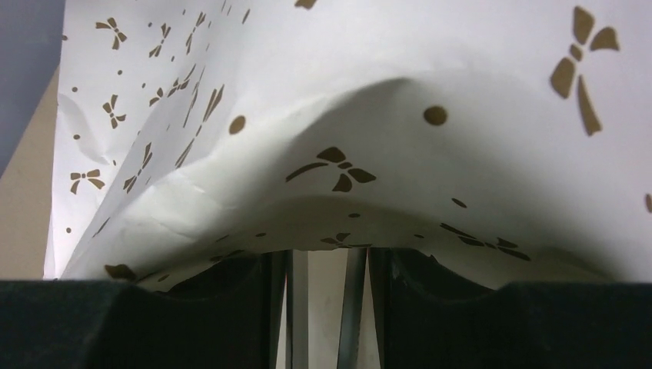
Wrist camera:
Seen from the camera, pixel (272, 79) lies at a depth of 0.06 m.
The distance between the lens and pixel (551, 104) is 0.06 m.
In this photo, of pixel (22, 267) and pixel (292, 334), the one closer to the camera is pixel (292, 334).
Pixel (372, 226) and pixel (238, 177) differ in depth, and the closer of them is pixel (238, 177).
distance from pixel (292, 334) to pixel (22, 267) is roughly 0.29 m
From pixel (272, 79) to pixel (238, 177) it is 0.02 m.
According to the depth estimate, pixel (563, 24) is 0.06 m from the camera.
